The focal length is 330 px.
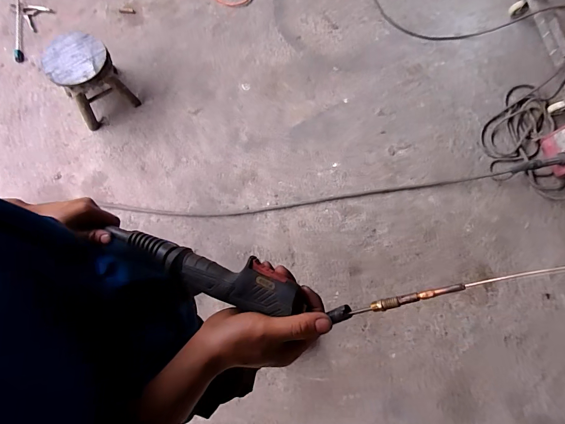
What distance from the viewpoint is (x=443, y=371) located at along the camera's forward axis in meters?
1.413

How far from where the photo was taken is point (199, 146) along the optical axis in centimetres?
158.6

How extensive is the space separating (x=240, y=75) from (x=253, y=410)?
1.599 meters

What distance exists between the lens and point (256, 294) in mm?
347

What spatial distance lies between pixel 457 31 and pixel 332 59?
2.522 ft

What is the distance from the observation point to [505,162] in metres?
1.696

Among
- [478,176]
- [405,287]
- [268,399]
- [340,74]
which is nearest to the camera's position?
[268,399]

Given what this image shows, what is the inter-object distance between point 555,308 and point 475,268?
1.264 feet

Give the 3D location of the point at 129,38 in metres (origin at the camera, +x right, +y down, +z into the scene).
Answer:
(-0.839, -0.951, 1.779)

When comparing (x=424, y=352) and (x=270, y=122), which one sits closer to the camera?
(x=424, y=352)

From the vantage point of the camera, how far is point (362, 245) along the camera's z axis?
1525 mm

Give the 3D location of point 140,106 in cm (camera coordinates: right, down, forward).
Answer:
(-70.3, -52.4, 160.7)

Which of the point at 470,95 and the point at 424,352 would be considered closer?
the point at 424,352

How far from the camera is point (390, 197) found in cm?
160.9

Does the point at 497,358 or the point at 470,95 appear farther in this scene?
the point at 470,95

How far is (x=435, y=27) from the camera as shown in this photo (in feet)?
6.485

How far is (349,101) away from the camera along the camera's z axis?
1.752m

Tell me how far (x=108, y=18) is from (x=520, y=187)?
2.322 meters

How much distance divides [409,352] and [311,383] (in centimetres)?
43.0

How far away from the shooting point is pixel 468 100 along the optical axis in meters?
1.809

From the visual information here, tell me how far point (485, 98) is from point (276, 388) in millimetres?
1781

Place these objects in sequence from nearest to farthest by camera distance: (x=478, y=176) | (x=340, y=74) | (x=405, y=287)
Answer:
(x=405, y=287)
(x=478, y=176)
(x=340, y=74)

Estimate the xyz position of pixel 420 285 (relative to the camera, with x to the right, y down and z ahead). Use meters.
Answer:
(0.613, 0.327, 1.502)
